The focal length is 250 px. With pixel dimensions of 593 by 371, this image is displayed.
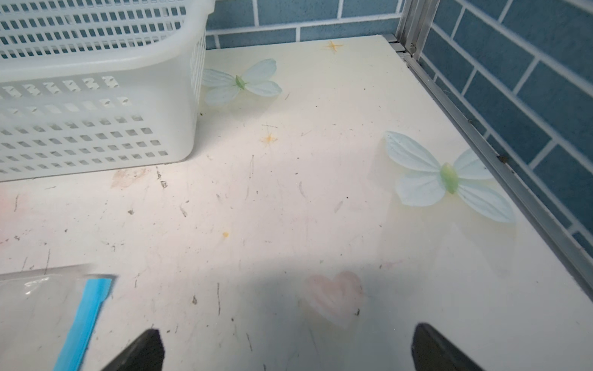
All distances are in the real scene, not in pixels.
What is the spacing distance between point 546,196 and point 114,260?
391 mm

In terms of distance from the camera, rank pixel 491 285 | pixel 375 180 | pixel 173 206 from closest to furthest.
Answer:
pixel 491 285 < pixel 173 206 < pixel 375 180

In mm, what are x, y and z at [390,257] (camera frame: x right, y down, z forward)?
(65, 47, 181)

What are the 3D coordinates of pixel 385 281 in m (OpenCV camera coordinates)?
(0.058, 0.059, 0.170)

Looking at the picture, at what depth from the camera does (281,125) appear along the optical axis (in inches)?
10.28

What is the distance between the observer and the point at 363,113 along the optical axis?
0.276 meters

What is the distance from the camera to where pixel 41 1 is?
29.2cm

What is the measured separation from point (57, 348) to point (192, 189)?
0.122 metres

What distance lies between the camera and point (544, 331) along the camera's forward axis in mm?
155

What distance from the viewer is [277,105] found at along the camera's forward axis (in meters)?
0.279

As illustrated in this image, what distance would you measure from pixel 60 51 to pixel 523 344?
1.727 feet

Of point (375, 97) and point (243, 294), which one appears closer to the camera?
point (243, 294)

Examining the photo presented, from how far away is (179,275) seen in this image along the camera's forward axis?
168 millimetres

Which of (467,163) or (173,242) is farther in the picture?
(467,163)

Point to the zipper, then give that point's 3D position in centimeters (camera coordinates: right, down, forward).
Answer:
(87, 329), at (-12.6, 8.1, 14.4)

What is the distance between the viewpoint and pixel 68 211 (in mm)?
194

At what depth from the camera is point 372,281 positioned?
170 millimetres

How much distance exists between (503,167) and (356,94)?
0.173 meters
